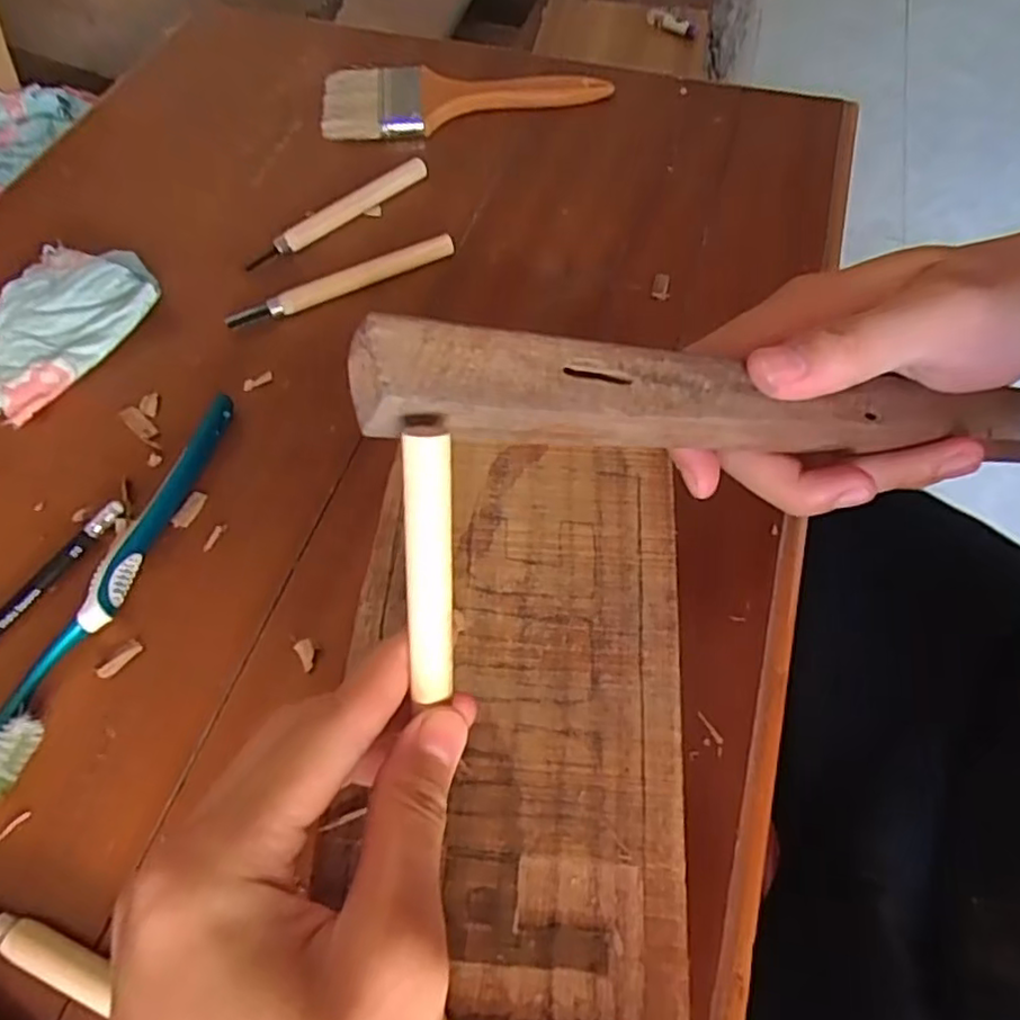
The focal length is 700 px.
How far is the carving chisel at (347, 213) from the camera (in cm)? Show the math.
Edges: (246, 266), (426, 165)
Real span parallel to the image plane ≈ 12.2 cm
Span in the image = √((426 − 246)² + (266 − 165)²) = 206 px
Depth = focal length × real span / span in the image = 700 × 12.2 / 206 = 41.5 cm
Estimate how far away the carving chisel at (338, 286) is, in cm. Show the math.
Edges: (227, 326), (452, 242)
Real span parallel to the image plane ≈ 13.1 cm
Span in the image = √((452 − 227)² + (326 − 242)²) = 240 px
Depth = focal length × real span / span in the image = 700 × 13.1 / 240 = 38.2 cm
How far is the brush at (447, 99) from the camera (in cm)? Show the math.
Edges: (321, 108), (614, 90)
Real span parallel to the image plane ≈ 19.7 cm
Span in the image = √((614 − 321)² + (108 − 90)²) = 294 px
Depth = focal length × real span / span in the image = 700 × 19.7 / 294 = 46.9 cm
